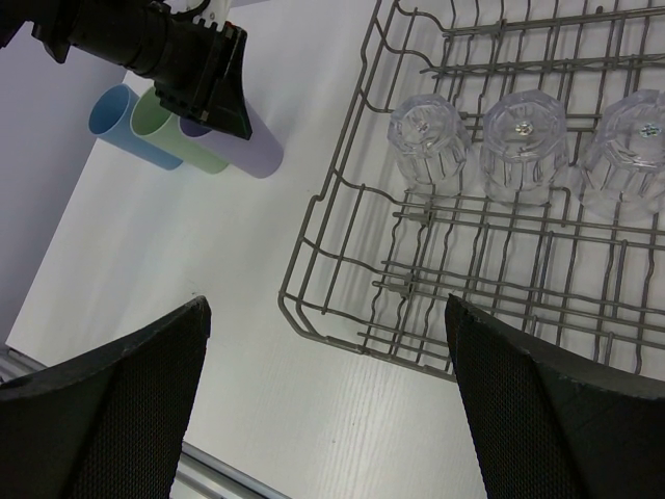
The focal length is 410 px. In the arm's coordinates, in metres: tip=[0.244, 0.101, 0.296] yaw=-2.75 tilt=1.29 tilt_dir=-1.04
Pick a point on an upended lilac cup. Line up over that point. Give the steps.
Upended lilac cup: pixel (257, 156)
Where the gripper would land: (441, 367)
Error right in the image ≈ -0.210 m
Error up in the image ≈ 0.279 m
Image right, in the arm's axes = (cos(yaw), sin(yaw)) = (cos(-2.75), sin(-2.75)) = (-0.924, -0.382)
Image up, in the arm's axes = (-sin(yaw), cos(yaw)) = (0.382, -0.924)
Move = error right × image right + error up × image up = -0.210 × (-0.924, -0.382) + 0.279 × (0.382, -0.924) = (0.301, -0.178) m
New position = tip + move = (0.244, 0.101) + (0.301, -0.178) = (0.545, -0.077) m
Length of the move = √(0.301² + (-0.178)²) = 0.350 m
Lined up already (within 0.02 m)? 0.350 ≥ 0.02, so no
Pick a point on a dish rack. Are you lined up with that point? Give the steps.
Dish rack: pixel (381, 254)
Where the gripper would land: (441, 367)
Error right in the image ≈ -0.065 m
Error up in the image ≈ 0.134 m
Image right, in the arm's axes = (cos(yaw), sin(yaw)) = (cos(-2.75), sin(-2.75)) = (-0.924, -0.382)
Image up, in the arm's axes = (-sin(yaw), cos(yaw)) = (0.382, -0.924)
Move = error right × image right + error up × image up = -0.065 × (-0.924, -0.382) + 0.134 × (0.382, -0.924) = (0.111, -0.099) m
New position = tip + move = (0.244, 0.101) + (0.111, -0.099) = (0.355, 0.002) m
Length of the move = √(0.111² + (-0.099)²) = 0.149 m
Lined up (within 0.02 m)? 0.149 ≥ 0.02, so no
